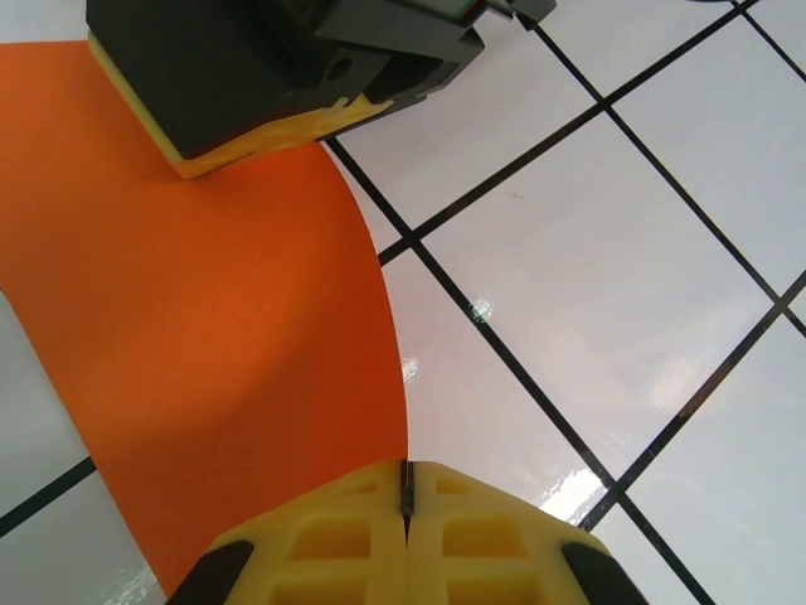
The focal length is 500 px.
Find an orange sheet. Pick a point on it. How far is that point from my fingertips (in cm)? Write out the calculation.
Where the fingertips would meet: at (408, 487), depth ≈ 9.4 cm
Orange sheet: at (205, 318), depth ≈ 13.7 cm
Forward = object depth - fingertip depth = 13.7 - 9.4 = 4.3 cm
Right of the fingertips ≈ -5.5 cm
Down from the fingertips ≈ -3.1 cm
Distance = √(forward² + right² + down²) = √(4.3² + (-5.5)² + (-3.1)²) = 7.6 cm
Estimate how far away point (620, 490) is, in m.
0.15
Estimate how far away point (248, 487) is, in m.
0.13
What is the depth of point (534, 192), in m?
0.17
